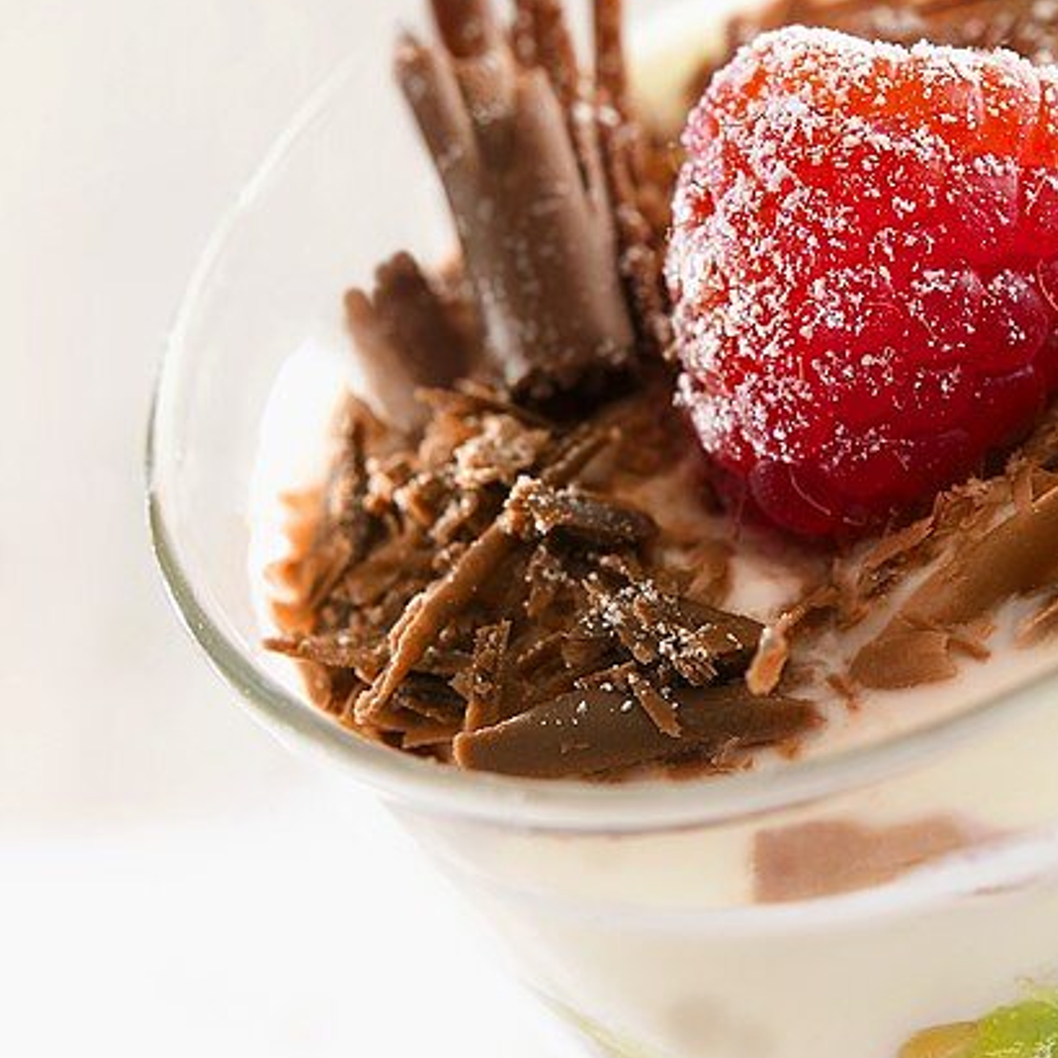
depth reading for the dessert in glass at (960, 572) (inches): 7.4
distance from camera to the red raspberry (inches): 7.6
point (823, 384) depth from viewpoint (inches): 7.6
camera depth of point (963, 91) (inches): 7.6
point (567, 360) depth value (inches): 8.4
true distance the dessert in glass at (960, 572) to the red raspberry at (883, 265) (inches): 0.6
